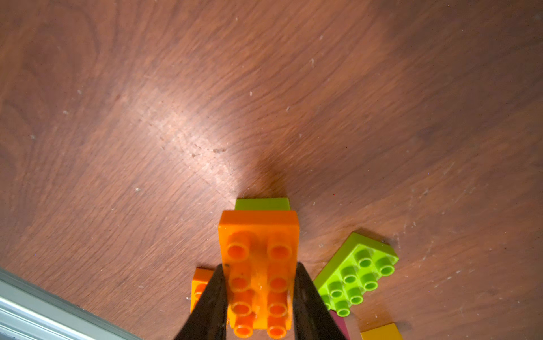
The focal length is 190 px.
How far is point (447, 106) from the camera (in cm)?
9.1
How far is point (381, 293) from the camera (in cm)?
15.3
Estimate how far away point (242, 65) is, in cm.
8.6
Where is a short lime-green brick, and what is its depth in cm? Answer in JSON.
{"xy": [261, 204], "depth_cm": 11.0}
